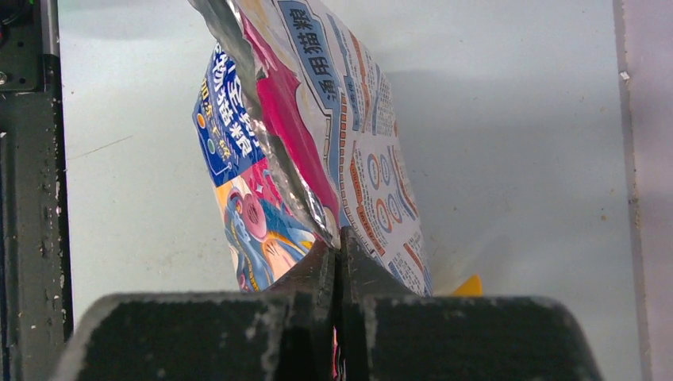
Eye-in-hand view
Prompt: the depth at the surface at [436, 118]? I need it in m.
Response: Approximately 0.432 meters.

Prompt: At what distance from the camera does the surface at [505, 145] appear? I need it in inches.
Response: It's roughly 17.4 inches from the lens.

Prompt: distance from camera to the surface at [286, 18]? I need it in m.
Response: Roughly 0.151 meters from the viewpoint.

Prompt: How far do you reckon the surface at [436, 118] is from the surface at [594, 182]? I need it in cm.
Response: Just about 23.6 centimeters.

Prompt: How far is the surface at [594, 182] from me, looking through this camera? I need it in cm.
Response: Depth: 45.6 centimeters.

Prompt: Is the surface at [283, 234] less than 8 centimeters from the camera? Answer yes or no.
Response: no

